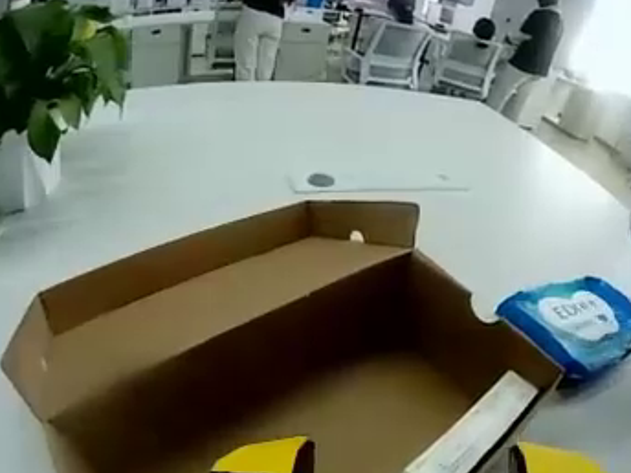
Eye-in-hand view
Estimate the camera's range to the spot at 136,37. In this image, the depth of the spot at 136,37 is roughly 2.44 m.
Let me know the depth of the spot at 488,110. The z-distance from the camera to the spot at 488,110 is 1.09 m.
What depth does the camera see the spot at 360,8 at? The z-distance from the camera to the spot at 360,8 is 2.78 m.
